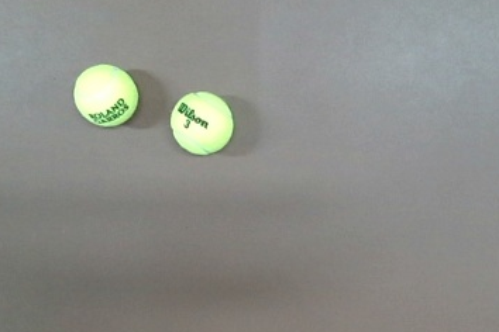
Operator: Determine whether the ball at (107, 96) is narrower than 30 mm. True or false?
Robot: false
Operator: Please tell me the depth of the ball at (107, 96) as seen from the camera.
Robot: about 587 mm
